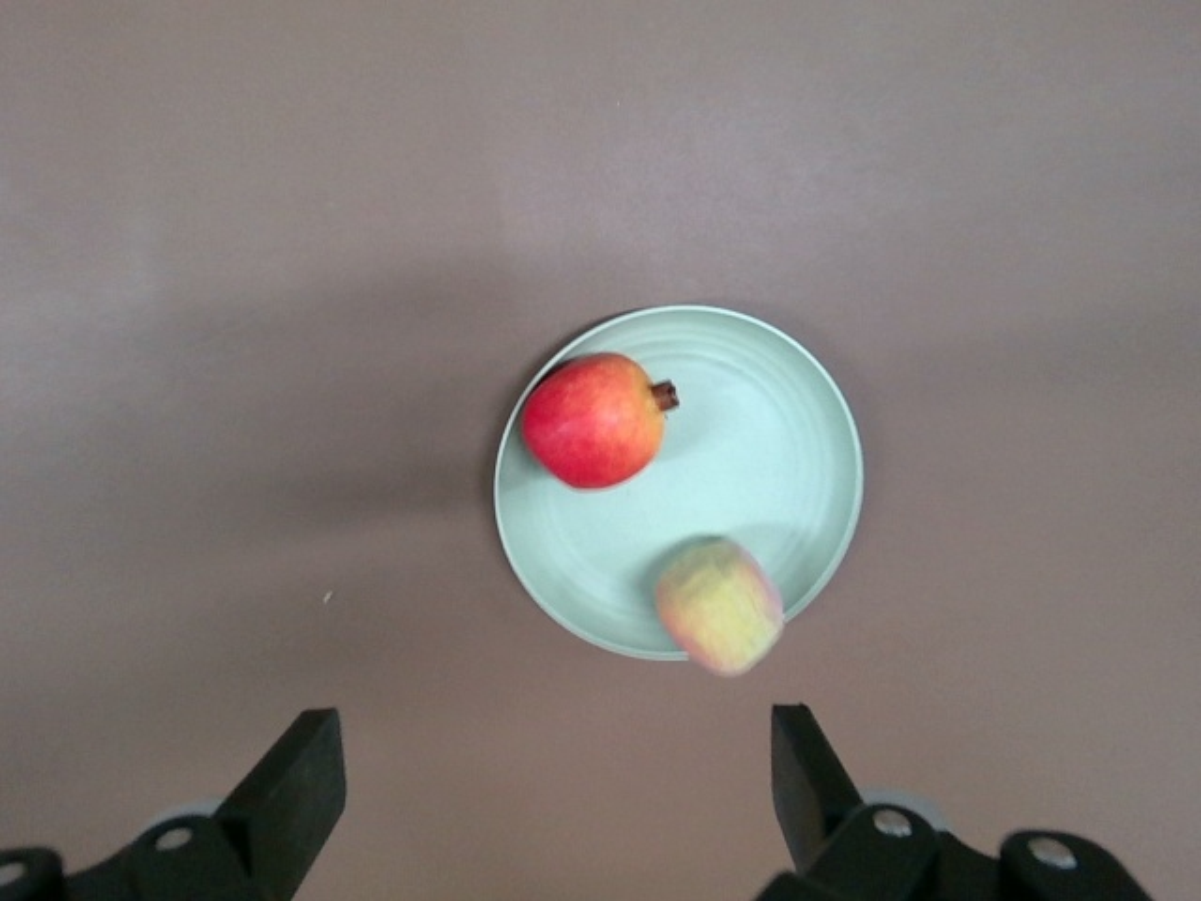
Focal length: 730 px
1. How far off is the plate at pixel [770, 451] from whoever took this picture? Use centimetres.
around 46.0 centimetres
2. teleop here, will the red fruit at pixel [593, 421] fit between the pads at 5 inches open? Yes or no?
yes
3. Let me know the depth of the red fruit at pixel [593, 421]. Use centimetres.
around 39.6 centimetres
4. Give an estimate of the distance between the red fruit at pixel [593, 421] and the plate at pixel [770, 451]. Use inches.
around 5.1 inches
